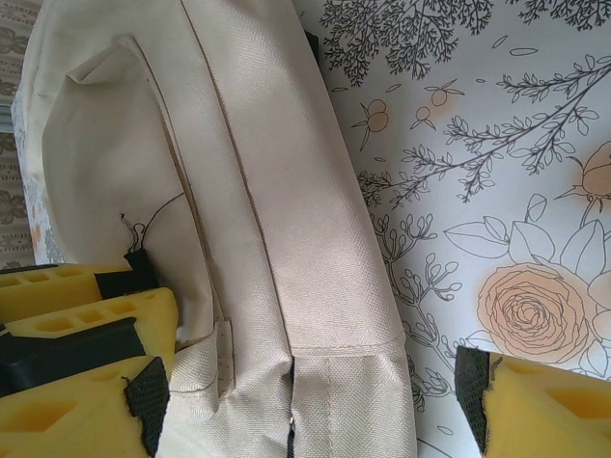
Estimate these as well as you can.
Operator: What is the true 3D distance from the spot at (290, 262) to the spot at (387, 58) (cm)? Roughly is fine. Tell me briefly.
Robot: The Euclidean distance from the spot at (290, 262) to the spot at (387, 58) measures 10 cm.
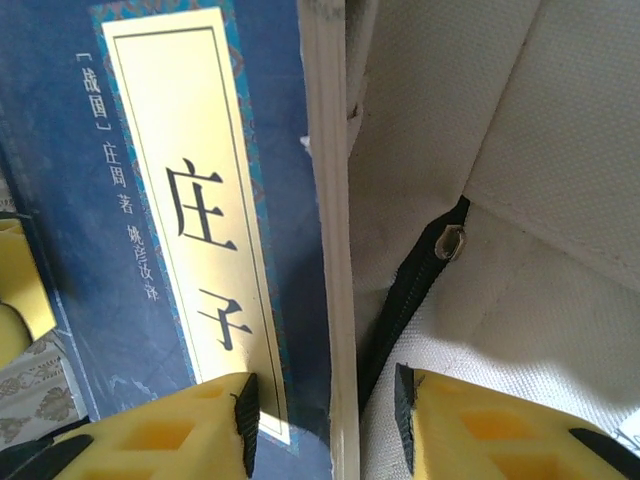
Operator: What is the true 3D distance from the spot at (272, 339) to the spot at (524, 454) (cm)? Roughly is fine. Tell me briefly.
Robot: The Euclidean distance from the spot at (272, 339) to the spot at (524, 454) measures 5 cm.
